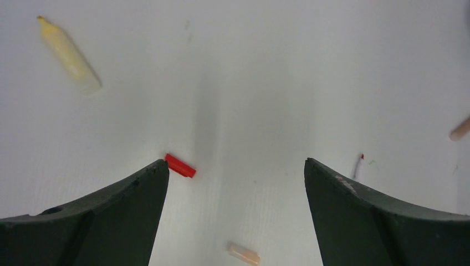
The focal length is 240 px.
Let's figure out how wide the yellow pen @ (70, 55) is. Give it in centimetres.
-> 2.6 cm
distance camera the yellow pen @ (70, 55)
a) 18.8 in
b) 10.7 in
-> b)
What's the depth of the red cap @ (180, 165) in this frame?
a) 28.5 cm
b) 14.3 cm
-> a)
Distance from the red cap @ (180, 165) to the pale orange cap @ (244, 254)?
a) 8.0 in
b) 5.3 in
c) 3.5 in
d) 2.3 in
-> b)
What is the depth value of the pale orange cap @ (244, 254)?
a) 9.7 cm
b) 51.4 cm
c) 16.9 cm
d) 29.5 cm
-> d)
